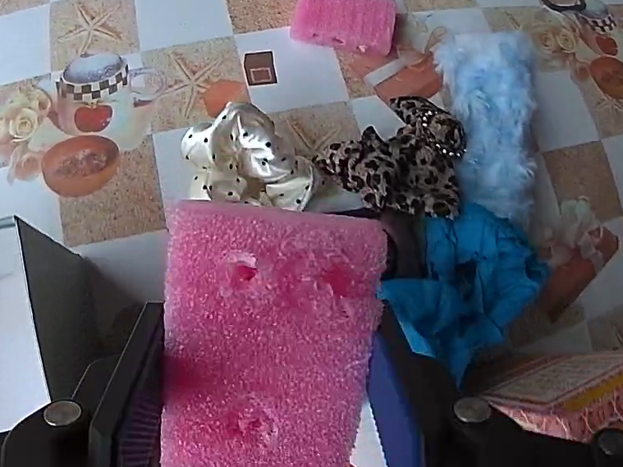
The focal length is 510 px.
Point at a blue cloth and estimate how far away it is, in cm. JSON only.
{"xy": [475, 286], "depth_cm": 25.0}
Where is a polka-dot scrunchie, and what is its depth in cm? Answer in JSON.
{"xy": [249, 155], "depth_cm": 27.9}
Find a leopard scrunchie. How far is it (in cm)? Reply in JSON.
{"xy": [401, 155], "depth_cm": 26.4}
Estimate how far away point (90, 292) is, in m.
0.287
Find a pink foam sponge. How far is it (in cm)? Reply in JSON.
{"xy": [270, 311], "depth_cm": 10.2}
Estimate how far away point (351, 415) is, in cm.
10.7
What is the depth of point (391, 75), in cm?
33.7
